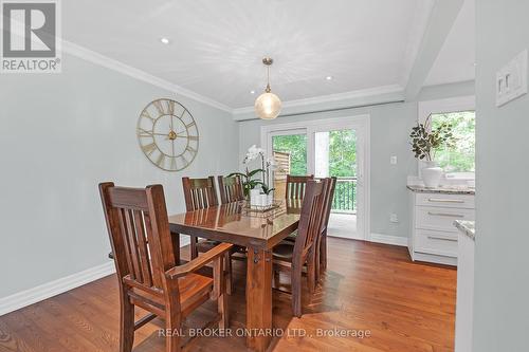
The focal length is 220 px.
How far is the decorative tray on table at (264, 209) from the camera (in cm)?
213.4
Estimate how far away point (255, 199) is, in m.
2.16
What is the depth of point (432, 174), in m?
2.81
